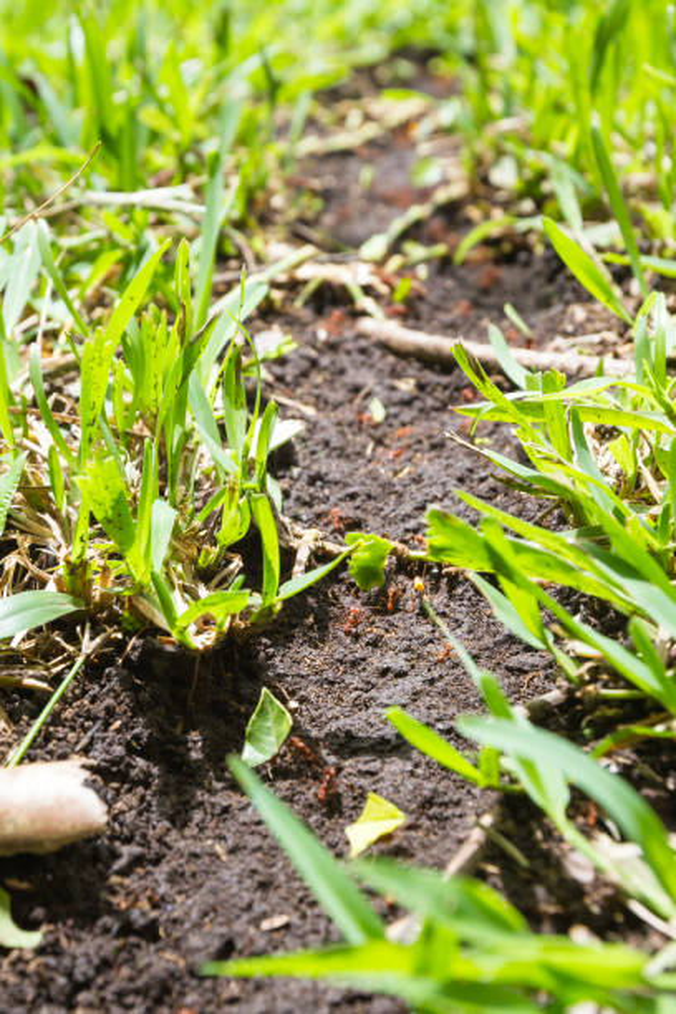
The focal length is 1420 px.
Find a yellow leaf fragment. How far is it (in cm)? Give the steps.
Position in the image: (373, 824)
Edges: (350, 857), (391, 804)
Apparent size = √((391 - 350)² + (857 - 804)²) = 67 px
Real size ≈ 1.3 cm
Distance = focal length × real size / apparent size = 1420 × 1.3 / 67 = 27.6 cm
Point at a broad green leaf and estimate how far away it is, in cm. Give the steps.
Position in the image: (312, 862)
Edges: (231, 758), (373, 938)
Apparent size = √((373 - 231)² + (938 - 758)²) = 229 px
Real size ≈ 3.6 cm
Distance = focal length × real size / apparent size = 1420 × 3.6 / 229 = 22.3 cm
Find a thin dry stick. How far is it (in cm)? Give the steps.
Position in the image: (482, 350)
Edges: (360, 333), (632, 370)
Apparent size = √((632 - 360)² + (370 - 333)²) = 275 px
Real size ≈ 7.5 cm
Distance = focal length × real size / apparent size = 1420 × 7.5 / 275 = 38.7 cm
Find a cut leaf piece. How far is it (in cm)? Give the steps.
Position in the image: (265, 729)
Edges: (254, 766), (275, 698)
Apparent size = √((275 - 254)² + (766 - 698)²) = 71 px
Real size ≈ 1.4 cm
Distance = focal length × real size / apparent size = 1420 × 1.4 / 71 = 28.0 cm
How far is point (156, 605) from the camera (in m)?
0.285
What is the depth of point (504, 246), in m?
0.445
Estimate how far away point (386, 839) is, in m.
0.264
